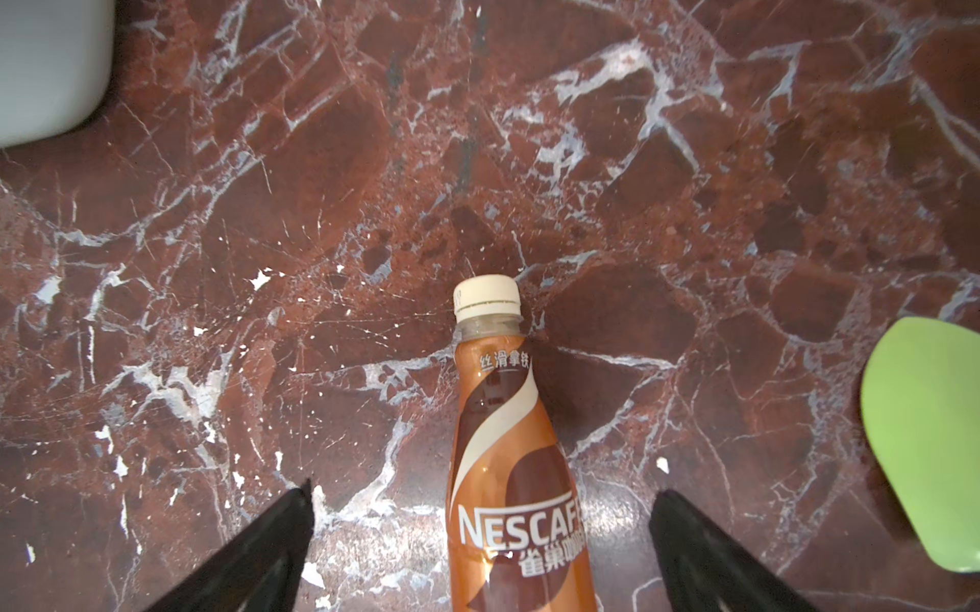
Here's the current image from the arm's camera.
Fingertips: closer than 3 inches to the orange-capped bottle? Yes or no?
Yes.

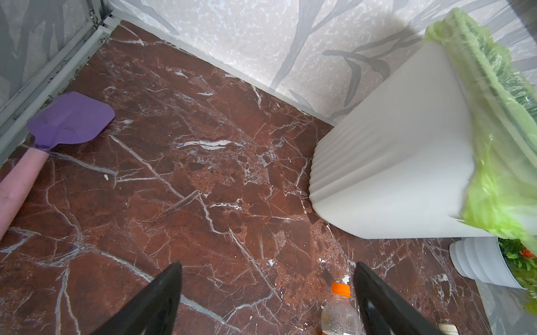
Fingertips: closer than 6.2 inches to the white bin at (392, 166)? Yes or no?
No.

